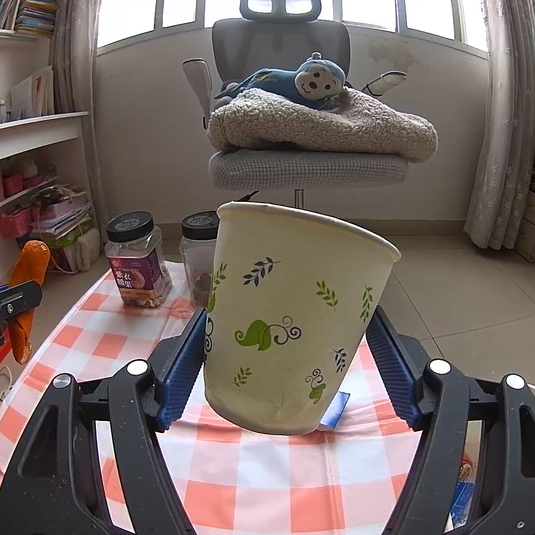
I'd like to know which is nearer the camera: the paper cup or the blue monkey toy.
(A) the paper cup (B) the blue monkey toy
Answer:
(A)
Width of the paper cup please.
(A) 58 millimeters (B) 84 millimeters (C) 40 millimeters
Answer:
(A)
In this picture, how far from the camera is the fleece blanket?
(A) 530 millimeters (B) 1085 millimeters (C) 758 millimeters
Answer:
(A)
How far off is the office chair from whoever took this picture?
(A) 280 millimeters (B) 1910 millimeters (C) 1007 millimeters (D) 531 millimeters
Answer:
(D)
